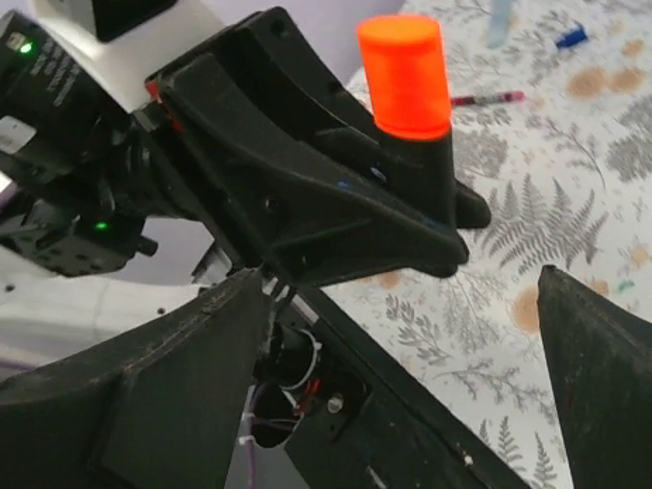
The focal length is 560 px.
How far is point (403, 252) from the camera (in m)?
0.208
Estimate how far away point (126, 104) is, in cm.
20.0
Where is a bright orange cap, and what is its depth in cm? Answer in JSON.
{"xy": [400, 45], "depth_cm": 15.5}
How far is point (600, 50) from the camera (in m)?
0.563
